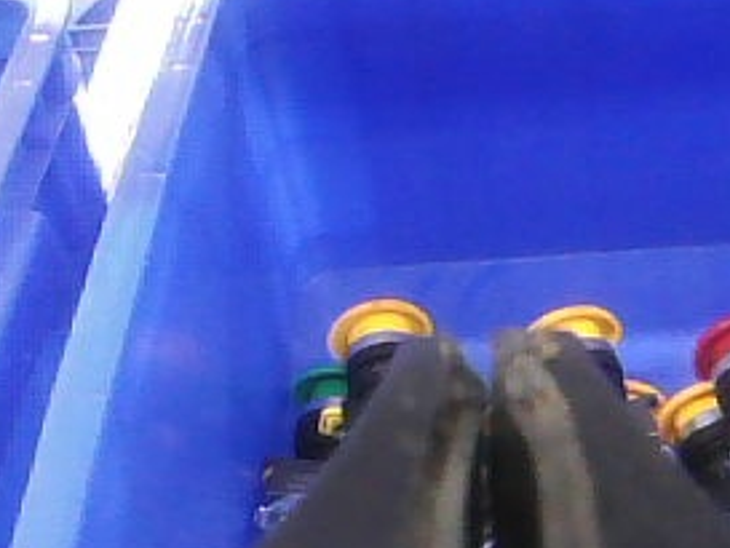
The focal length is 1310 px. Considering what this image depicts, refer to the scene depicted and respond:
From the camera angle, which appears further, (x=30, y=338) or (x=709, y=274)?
(x=709, y=274)

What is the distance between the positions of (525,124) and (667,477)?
42.9cm

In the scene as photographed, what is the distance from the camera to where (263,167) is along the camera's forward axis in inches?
20.37

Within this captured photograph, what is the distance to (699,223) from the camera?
1.808 feet

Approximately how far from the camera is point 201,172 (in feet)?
1.440

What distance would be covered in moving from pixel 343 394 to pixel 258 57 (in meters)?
0.129

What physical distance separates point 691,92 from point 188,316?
8.57 inches

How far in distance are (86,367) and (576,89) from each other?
0.773 feet

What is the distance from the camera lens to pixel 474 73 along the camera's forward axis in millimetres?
501

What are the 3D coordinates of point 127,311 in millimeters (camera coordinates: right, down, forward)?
(-64, 9, 365)

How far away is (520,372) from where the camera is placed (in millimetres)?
118

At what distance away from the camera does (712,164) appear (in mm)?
526

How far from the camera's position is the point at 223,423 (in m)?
0.447

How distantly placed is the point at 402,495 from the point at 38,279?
13.95 inches

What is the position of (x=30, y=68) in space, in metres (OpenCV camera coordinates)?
(-0.113, -0.070, 0.454)

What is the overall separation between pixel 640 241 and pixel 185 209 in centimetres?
22.7

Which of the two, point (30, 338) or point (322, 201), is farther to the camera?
point (322, 201)

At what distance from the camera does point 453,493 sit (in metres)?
0.104

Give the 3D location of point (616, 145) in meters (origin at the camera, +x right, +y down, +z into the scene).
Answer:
(0.102, -0.051, 0.523)

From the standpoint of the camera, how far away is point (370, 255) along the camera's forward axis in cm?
57.5
